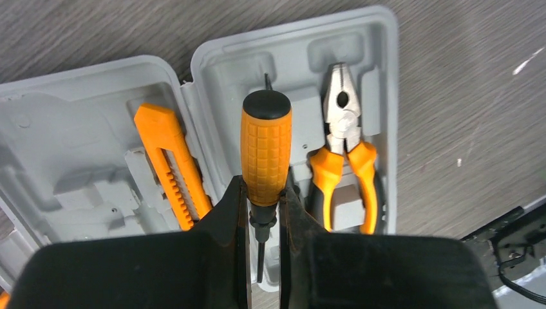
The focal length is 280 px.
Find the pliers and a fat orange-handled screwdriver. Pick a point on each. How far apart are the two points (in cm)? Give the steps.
Pliers: pixel (340, 104), depth ~ 17.7 cm
Fat orange-handled screwdriver: pixel (266, 121), depth ~ 10.4 cm
Offset in the image plane ~ 4.9 cm
Depth offset = 17.7 - 10.4 = 7.3 cm
Total distance = sqrt(offset in the image plane**2 + depth offset**2) = sqrt(4.9**2 + 7.3**2) = 8.8 cm
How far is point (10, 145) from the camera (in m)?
0.164
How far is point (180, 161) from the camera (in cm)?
16.8
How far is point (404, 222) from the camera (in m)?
0.262
